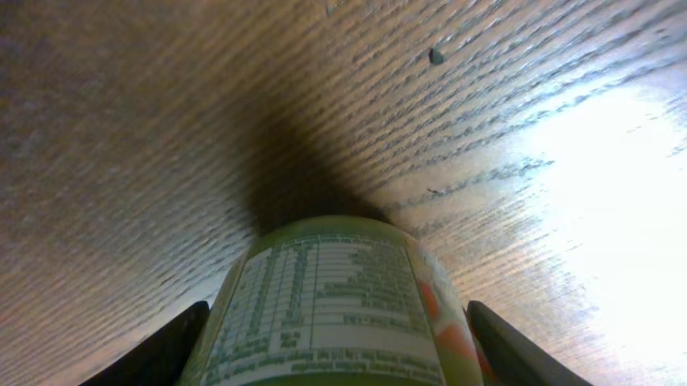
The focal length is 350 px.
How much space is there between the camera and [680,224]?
4.00 inches

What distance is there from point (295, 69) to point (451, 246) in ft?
0.23

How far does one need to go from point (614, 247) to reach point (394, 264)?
7.8 centimetres

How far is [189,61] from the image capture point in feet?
0.28

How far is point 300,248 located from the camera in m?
0.08

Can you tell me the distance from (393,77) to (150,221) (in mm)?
83

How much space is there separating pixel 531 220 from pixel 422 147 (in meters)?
0.04

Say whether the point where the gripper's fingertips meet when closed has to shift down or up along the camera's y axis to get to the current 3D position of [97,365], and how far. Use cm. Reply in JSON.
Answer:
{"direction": "down", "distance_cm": 3.5}

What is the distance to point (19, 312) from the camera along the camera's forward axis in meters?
0.13

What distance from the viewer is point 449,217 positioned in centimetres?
10.3

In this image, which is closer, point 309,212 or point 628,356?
point 309,212

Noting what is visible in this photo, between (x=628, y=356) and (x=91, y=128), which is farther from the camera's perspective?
(x=628, y=356)

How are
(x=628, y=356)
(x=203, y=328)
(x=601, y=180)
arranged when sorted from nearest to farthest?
(x=203, y=328), (x=601, y=180), (x=628, y=356)

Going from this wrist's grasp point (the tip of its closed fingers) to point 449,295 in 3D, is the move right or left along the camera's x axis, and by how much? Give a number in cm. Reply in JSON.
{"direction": "right", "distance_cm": 2.5}

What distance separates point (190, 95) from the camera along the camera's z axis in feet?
0.29

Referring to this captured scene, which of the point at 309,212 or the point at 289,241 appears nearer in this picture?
the point at 289,241

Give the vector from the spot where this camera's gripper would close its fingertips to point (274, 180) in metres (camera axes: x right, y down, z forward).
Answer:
(-0.019, -0.038, 0.004)

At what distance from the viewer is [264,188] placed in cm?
10.0

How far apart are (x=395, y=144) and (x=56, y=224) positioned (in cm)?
10.7

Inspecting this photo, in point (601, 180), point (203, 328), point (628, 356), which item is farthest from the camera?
point (628, 356)

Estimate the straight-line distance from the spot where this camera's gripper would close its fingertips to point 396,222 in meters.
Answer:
0.03

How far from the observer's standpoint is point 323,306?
2.50 inches

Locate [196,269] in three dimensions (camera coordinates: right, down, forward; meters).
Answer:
(-0.047, 0.026, 0.114)

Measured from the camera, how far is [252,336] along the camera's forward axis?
0.201 feet

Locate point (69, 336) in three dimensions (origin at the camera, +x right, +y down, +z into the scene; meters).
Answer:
(-0.103, 0.055, 0.131)

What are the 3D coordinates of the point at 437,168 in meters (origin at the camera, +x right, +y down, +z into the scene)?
(0.027, -0.006, 0.096)
